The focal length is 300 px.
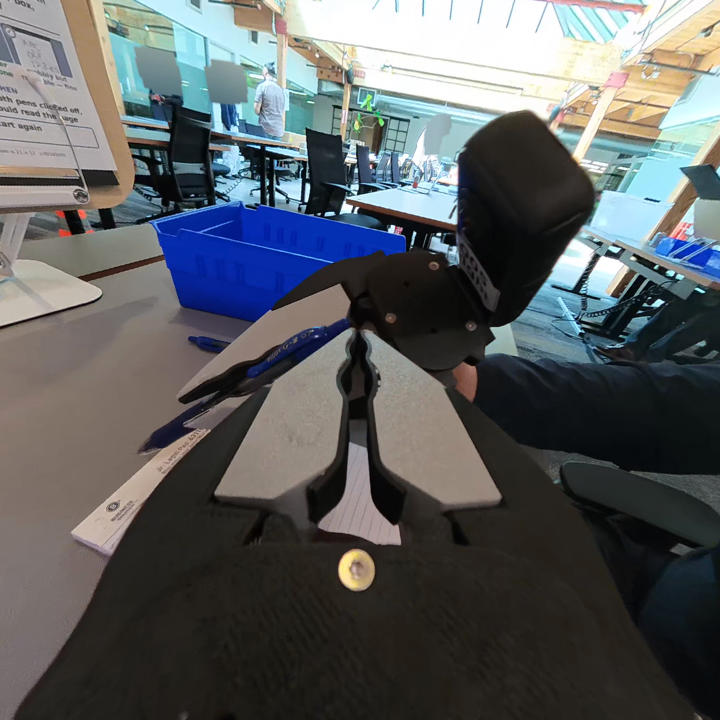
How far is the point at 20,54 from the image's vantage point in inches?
9.91

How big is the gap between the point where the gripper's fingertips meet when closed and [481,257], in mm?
64

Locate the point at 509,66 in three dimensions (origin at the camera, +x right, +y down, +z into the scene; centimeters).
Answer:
(244.4, -479.3, 492.8)

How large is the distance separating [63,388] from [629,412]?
0.48 m

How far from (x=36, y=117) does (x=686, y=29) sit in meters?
7.00

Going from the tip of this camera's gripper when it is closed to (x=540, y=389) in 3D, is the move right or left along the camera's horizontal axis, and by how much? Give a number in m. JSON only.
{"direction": "right", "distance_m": 0.154}

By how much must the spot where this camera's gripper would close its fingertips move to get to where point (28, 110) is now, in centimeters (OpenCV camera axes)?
(-28.7, -20.2, 11.0)

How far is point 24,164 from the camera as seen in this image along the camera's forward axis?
10.44 inches

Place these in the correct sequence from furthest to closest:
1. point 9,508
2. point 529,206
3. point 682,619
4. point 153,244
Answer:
point 153,244, point 682,619, point 9,508, point 529,206

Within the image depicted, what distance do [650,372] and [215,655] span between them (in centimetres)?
36.7

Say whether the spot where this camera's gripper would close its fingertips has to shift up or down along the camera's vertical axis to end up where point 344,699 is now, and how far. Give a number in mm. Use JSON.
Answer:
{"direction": "down", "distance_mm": 57}

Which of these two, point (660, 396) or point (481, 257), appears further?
point (660, 396)

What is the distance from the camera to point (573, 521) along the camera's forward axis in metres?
0.06

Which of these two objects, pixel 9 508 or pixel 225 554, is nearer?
pixel 225 554

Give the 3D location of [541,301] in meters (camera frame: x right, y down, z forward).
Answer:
(1.880, -0.607, 3.126)

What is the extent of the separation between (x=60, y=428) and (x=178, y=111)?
293.9 cm

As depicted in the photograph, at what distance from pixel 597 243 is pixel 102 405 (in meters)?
3.72

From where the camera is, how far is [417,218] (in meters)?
1.64

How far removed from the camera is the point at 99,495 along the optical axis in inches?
7.44

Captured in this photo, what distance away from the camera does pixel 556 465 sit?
1242mm

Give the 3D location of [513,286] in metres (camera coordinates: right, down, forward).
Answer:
(0.060, -0.029, 0.119)

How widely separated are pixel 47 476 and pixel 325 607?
0.25 metres

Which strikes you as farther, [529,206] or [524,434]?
[524,434]

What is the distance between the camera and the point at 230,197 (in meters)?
4.30

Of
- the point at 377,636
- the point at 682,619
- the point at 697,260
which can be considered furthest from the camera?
the point at 697,260

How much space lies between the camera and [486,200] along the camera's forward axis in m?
0.09

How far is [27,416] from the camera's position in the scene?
8.86 inches
